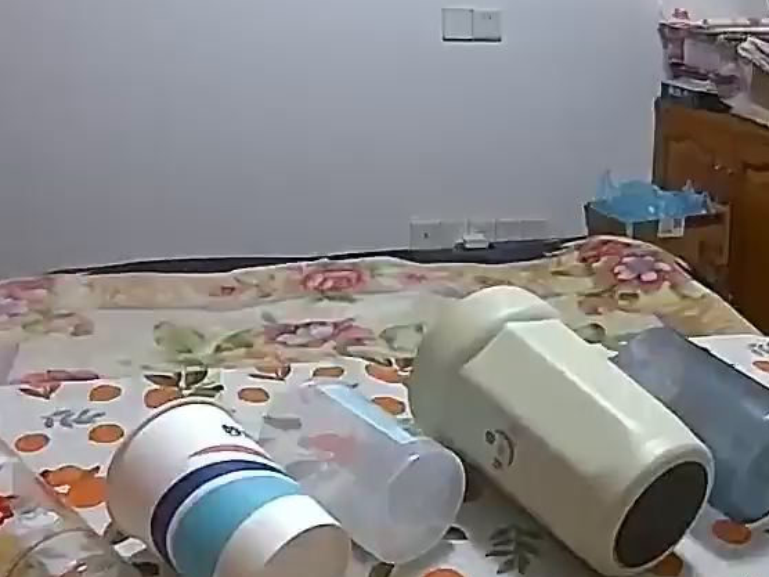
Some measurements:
Question: Which way should I slide the picture under the crop box to centre the cream flask, left or right?
Answer: left

Question: Starting at the middle of the photo, does the path to the cream flask head towards or away from the right border?
Answer: towards

